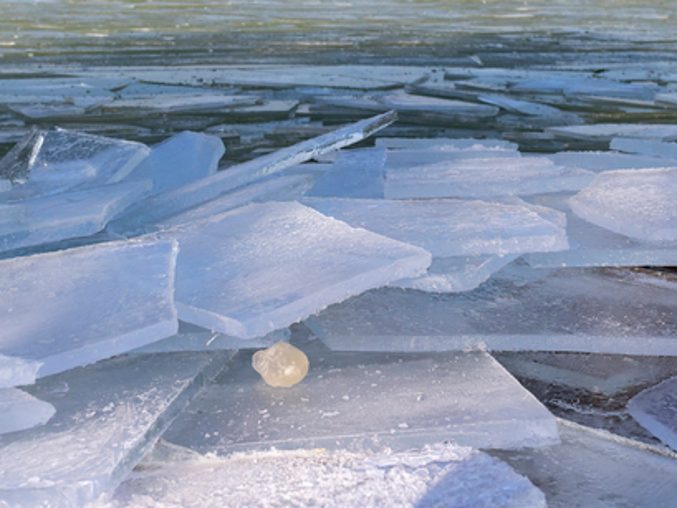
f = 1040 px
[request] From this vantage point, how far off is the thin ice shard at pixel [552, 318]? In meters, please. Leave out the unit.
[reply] 1.70
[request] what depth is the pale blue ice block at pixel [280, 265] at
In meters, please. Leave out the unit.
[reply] 1.65
